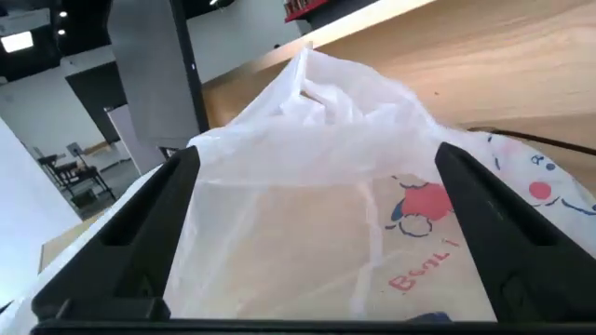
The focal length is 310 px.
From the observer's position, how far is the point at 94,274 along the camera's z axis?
2.63 inches

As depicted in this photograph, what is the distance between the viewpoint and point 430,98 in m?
0.373

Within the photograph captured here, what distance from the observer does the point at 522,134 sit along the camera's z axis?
318 millimetres

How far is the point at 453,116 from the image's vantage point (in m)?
0.368

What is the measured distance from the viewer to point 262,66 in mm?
549
